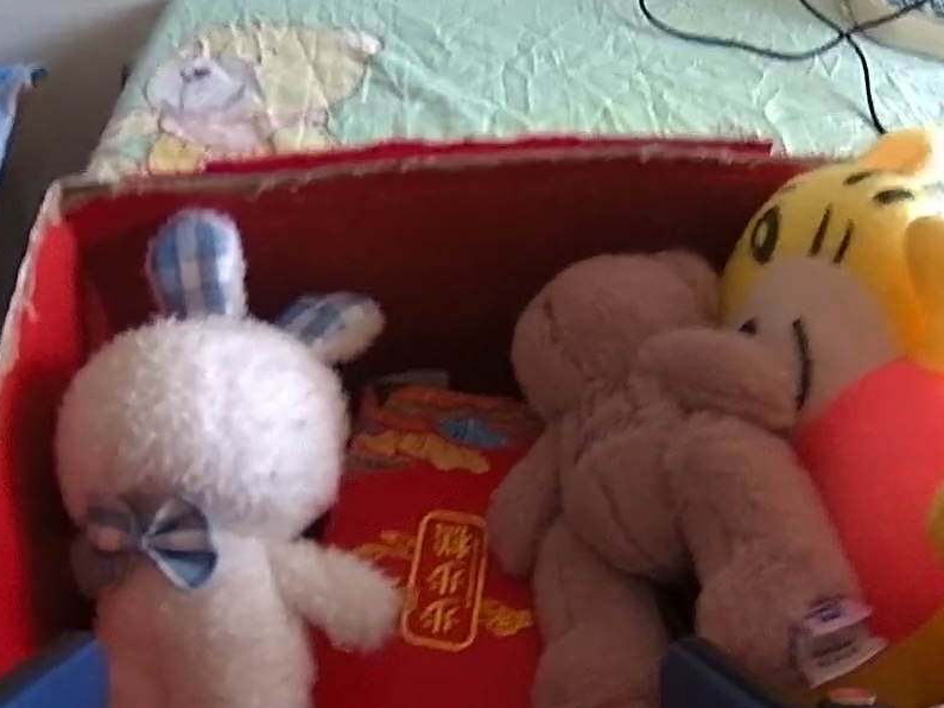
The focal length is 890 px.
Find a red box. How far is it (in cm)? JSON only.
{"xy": [454, 236], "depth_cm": 28.6}
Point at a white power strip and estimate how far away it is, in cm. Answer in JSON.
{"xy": [942, 27], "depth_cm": 52.9}
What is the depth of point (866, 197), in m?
0.22
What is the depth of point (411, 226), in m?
0.28
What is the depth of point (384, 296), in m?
0.30
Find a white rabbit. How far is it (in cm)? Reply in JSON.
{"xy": [202, 429], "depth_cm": 20.8}
